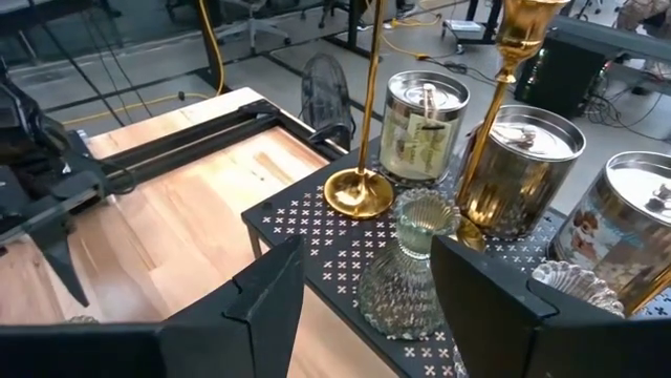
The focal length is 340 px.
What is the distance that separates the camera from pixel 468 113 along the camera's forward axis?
255.0cm

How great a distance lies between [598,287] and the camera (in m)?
0.16

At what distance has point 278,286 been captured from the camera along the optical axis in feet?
0.24

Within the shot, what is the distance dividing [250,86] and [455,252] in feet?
9.27

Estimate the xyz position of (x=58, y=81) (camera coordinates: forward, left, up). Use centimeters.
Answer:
(270.2, 229.5, 87.8)

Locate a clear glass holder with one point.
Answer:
(414, 267)

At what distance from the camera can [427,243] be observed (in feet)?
0.62

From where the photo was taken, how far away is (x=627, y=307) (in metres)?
0.24

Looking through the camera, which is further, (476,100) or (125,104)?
(476,100)

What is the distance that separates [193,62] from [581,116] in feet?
10.44

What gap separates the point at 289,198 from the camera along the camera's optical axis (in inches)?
12.94

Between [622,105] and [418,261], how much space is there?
3.31 m

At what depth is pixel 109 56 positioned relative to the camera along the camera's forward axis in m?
3.01

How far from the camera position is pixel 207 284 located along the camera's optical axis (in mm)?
412

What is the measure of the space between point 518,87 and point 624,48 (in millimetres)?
679

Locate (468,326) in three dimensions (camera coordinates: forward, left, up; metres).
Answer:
(0.082, -0.030, -0.033)

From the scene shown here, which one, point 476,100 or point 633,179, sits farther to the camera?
point 476,100
